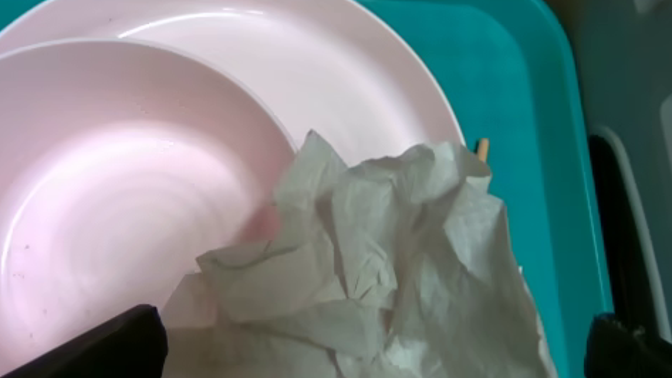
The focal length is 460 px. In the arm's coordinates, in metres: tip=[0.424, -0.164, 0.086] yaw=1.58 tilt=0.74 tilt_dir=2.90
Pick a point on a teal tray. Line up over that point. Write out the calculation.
Teal tray: at (472, 19)
Where the gripper would land: (366, 328)
Offset right in the picture ≈ 0.064 m
Offset up in the picture ≈ 0.133 m
Picture right, in the arm's axes = (cos(yaw), sin(yaw)) = (cos(1.58), sin(1.58)) = (-0.009, 1.000)
Picture up, in the arm's axes = (-sin(yaw), cos(yaw)) = (-1.000, -0.009)
Move = offset right × picture right + offset up × picture up = 0.064 × (-0.009, 1.000) + 0.133 × (-1.000, -0.009) = (-0.134, 0.063) m
New position = tip + move = (0.424, -0.164) + (-0.134, 0.063) = (0.290, -0.101) m
Distance to move = √((-0.134)² + 0.063²) = 0.148 m
Already lined up (within 0.02 m)? 0.148 ≥ 0.02, so no
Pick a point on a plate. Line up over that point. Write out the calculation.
Plate: at (283, 33)
Where the gripper would land: (366, 328)
Offset right in the picture ≈ -0.023 m
Offset up in the picture ≈ 0.105 m
Picture right, in the arm's axes = (cos(yaw), sin(yaw)) = (cos(1.58), sin(1.58)) = (-0.009, 1.000)
Picture up, in the arm's axes = (-sin(yaw), cos(yaw)) = (-1.000, -0.009)
Move = offset right × picture right + offset up × picture up = -0.023 × (-0.009, 1.000) + 0.105 × (-1.000, -0.009) = (-0.105, -0.024) m
New position = tip + move = (0.424, -0.164) + (-0.105, -0.024) = (0.319, -0.188) m
Distance to move = √((-0.105)² + (-0.024)²) = 0.108 m
Already lined up (within 0.02 m)? 0.108 ≥ 0.02, so no
